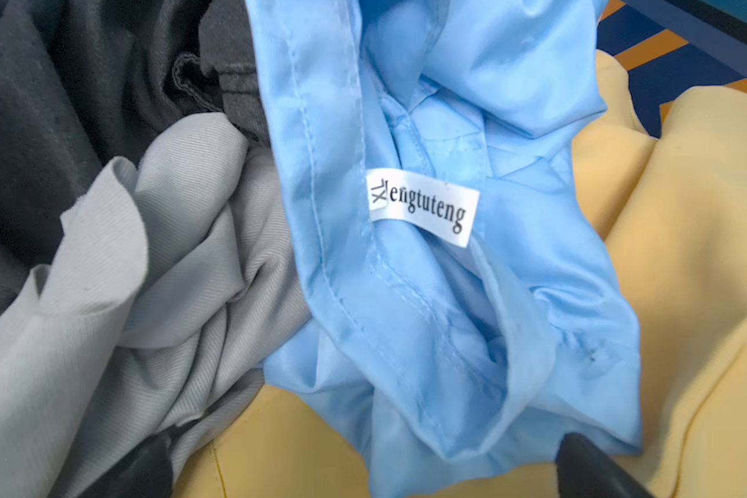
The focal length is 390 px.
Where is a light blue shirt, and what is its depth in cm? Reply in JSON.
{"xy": [424, 4], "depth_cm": 12.3}
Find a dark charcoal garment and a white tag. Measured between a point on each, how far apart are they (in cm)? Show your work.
Dark charcoal garment: at (71, 57), depth ≈ 14.3 cm
White tag: at (413, 198), depth ≈ 12.2 cm
Offset in the image plane ≈ 13.2 cm
Depth offset = 14.3 − 12.2 = 2.1 cm
Distance = √(offset in the image plane² + depth offset²) = √(13.2² + 2.1²) = 13.4 cm
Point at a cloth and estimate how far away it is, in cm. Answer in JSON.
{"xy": [6, 430], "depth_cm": 8.8}
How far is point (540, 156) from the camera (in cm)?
16.9
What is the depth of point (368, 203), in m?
0.12
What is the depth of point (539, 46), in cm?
16.5
